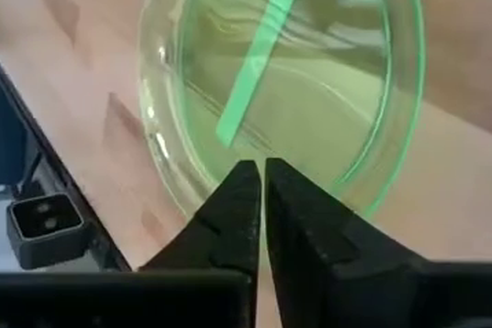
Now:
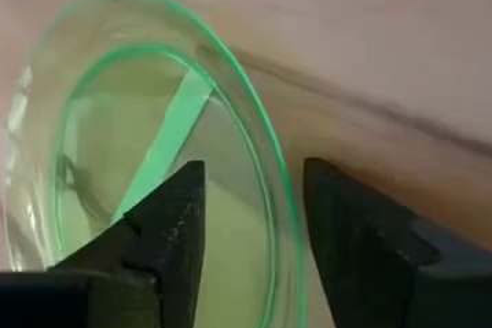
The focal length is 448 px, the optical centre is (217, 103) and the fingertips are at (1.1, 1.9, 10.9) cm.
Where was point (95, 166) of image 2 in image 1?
[209, 55]
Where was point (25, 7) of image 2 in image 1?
out of view
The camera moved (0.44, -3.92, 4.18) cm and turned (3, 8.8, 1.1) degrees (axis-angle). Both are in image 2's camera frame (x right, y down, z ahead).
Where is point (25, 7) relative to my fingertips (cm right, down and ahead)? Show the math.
Same point in image 1: out of view, so can't triangulate
Estimated depth ≈ 21.7 cm
Right of the camera = (x - centre x) * depth / focal length = (25 - 217) * 21.7 / 448 = -9.3 cm
Down from the camera = (y - centre y) * depth / focal length = (7 - 103) * 21.7 / 448 = -4.6 cm
From the fingertips = (right, down, depth) - fingertips = (-9.3, -4.6, 21.7) - (1.1, 1.9, 10.9) = (-10.4, -6.5, 10.8) cm
Between the fingers? no
